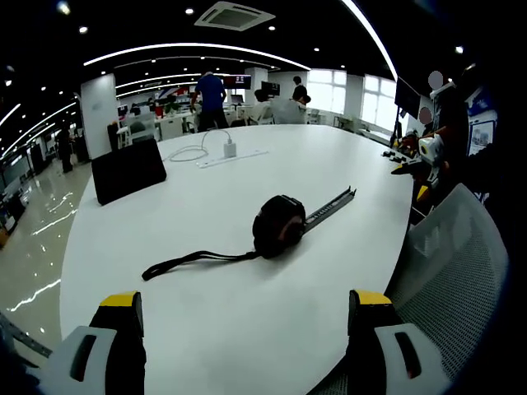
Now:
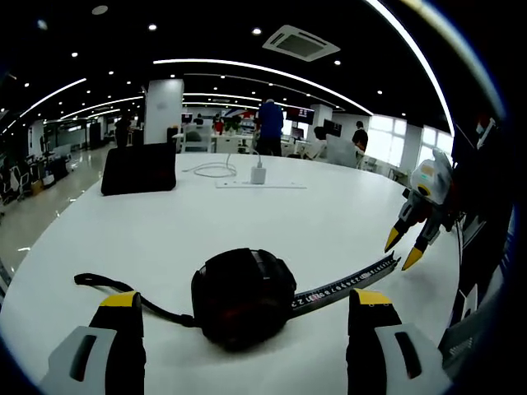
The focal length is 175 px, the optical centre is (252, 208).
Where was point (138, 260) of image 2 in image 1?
[185, 238]
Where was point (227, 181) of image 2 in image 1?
[206, 161]
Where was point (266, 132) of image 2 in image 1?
[209, 106]
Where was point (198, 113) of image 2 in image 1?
[132, 103]
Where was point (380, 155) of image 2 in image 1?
[323, 106]
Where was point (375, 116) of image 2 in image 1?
[312, 70]
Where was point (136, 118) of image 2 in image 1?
[72, 126]
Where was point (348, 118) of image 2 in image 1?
[285, 76]
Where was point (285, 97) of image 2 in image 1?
[218, 67]
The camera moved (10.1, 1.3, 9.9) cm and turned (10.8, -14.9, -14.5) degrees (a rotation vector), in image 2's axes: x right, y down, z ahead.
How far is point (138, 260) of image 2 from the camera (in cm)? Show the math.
Match in image 1: (185, 238)
Lens distortion: too large to triangulate
Depth by eye ~ 20.0 cm
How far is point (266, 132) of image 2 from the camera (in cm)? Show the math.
Match in image 1: (209, 106)
Lens distortion: too large to triangulate
Depth by eye ~ 281.9 cm
